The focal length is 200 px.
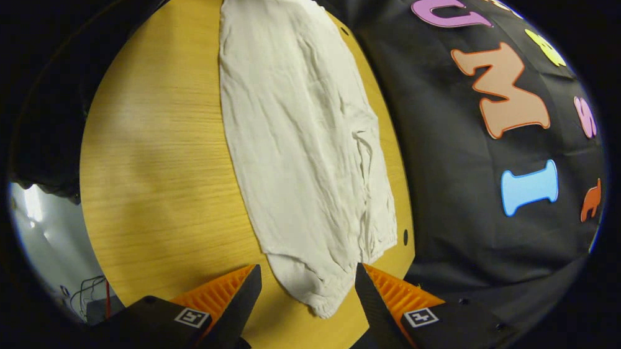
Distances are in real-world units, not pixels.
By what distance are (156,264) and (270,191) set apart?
123mm

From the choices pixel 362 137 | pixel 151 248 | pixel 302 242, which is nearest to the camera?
pixel 151 248

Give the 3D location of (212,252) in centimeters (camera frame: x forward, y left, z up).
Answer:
(12.8, 7.5, -6.7)

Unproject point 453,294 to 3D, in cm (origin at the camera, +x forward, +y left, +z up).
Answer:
(52.8, -61.0, -56.7)

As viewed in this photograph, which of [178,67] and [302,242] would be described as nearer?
[178,67]

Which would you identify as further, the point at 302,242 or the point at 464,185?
the point at 464,185

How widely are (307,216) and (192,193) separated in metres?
0.12

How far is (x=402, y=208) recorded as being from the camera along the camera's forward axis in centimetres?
56.5

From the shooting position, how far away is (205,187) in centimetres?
13.8

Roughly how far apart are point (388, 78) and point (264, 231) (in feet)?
2.57

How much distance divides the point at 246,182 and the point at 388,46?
0.85 m

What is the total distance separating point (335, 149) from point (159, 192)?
0.21 meters

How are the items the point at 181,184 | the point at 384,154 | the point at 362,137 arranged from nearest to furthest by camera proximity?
1. the point at 181,184
2. the point at 362,137
3. the point at 384,154

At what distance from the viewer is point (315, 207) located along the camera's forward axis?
215 mm

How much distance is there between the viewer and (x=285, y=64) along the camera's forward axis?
231mm

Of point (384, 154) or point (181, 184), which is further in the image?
point (384, 154)

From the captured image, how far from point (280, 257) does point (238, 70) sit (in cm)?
22.0

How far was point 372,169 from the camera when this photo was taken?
0.39 meters

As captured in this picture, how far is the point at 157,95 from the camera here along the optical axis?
0.369 ft

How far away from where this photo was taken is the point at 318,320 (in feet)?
0.63

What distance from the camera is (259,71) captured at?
19.4 centimetres

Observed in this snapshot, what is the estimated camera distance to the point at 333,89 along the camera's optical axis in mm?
262

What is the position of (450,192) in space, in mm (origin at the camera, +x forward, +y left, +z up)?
(562, -482, -63)
